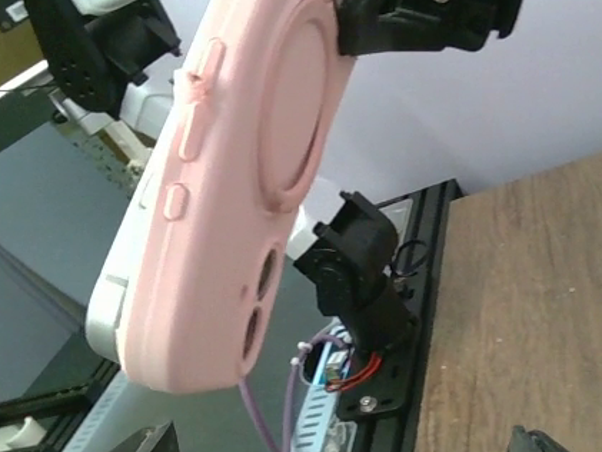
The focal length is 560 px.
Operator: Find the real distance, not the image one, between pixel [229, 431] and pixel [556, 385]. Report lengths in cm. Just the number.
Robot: 33.3
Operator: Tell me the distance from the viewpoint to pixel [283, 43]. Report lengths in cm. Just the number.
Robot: 12.7
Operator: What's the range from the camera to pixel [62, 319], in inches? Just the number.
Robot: 136.0
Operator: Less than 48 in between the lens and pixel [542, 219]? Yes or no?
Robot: Yes.
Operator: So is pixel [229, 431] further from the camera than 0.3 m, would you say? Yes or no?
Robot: Yes.
